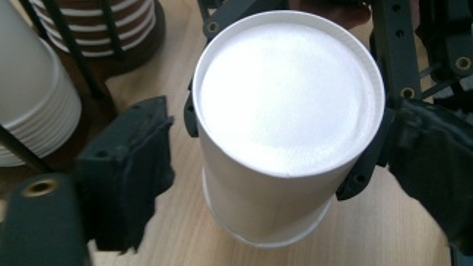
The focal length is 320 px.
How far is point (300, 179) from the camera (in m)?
0.073
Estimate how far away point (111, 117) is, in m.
0.229
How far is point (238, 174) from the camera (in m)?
0.079
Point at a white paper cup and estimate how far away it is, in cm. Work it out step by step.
Position in the image: (288, 86)
Edges: (196, 74), (348, 170)
Apparent span = √((348 - 196)² + (170 - 74)²) = 180 px
Physical span ≈ 4.6 cm
Distance from the camera = focal length × physical span / apparent span = 320 × 4.6 / 180 = 8.2 cm
